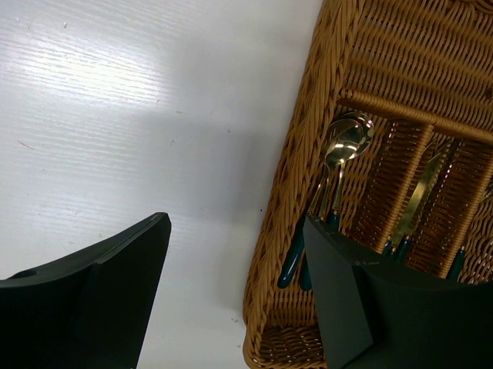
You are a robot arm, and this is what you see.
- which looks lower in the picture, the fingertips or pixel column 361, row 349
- In the picture, pixel column 361, row 349 appears lower than the fingertips.
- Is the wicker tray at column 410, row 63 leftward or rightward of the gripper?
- The wicker tray at column 410, row 63? right.
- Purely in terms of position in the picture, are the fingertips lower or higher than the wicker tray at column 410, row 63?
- In the picture, the fingertips appear lower than the wicker tray at column 410, row 63.
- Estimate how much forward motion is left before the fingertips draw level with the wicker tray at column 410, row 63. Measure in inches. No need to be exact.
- 7 in ahead.
